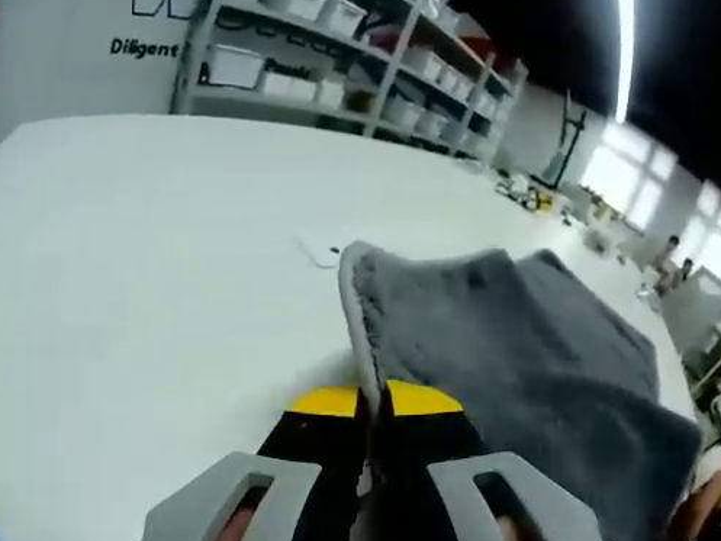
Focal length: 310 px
I want to know how far point (451,186) is from the camera. Answer in centimetres. Tell me briefly. Looks like 79.3 centimetres.
point (264,196) further from lens than point (469,90)
(Y/N) N
Can you tell how far point (363,55) is from the camera, in centimetres? Tell me briefly. Estimated at 243.5 centimetres.
Quick check: how far is point (469,90) from point (451,186), in centimetres? Tell me briefly. I get 291.3 centimetres.
Not the pixel distance, the real one: how far is point (363,55) from point (338,199), in centimetres? Tell me briefly. The distance is about 278.2 centimetres.
